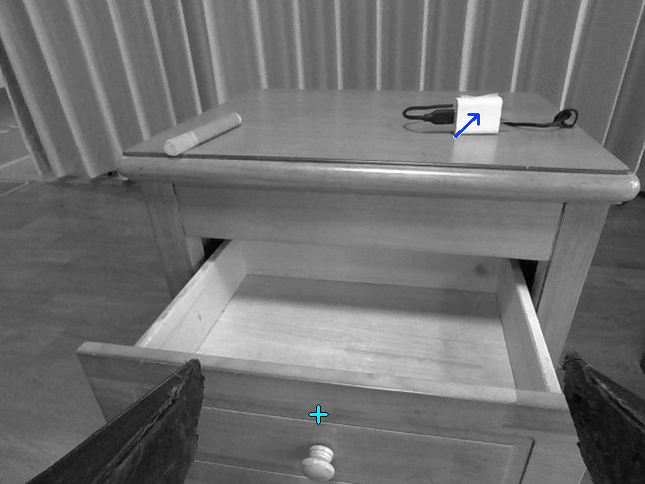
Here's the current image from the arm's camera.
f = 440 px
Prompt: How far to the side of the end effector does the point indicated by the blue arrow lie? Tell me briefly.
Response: Best guess: 137 millimeters to the right.

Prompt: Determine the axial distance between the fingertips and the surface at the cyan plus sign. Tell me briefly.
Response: The surface at the cyan plus sign is 144 millimeters ahead.

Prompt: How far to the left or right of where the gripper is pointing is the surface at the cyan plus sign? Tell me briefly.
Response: 24 millimeters to the left.

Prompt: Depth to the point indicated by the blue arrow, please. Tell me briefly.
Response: Its depth is about 465 millimeters.

